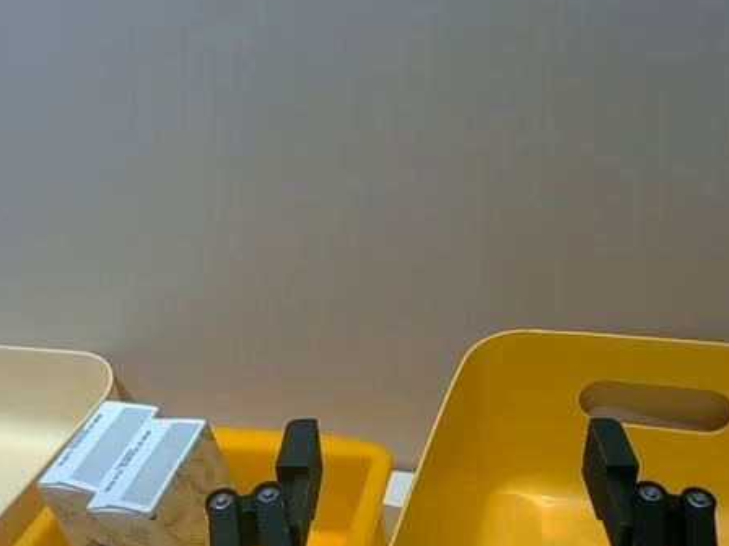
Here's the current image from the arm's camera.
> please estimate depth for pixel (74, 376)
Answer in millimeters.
Somewhere near 464 millimeters.
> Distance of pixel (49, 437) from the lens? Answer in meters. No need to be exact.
Roughly 0.49 meters.
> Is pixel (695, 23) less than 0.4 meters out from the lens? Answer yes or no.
Yes
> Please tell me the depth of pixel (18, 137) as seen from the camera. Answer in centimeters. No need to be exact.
It's about 38 centimeters away.
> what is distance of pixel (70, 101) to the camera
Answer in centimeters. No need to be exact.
Pixel (70, 101) sits about 36 centimeters away.
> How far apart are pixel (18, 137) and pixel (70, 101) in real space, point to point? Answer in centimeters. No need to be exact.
Around 5 centimeters, point to point.
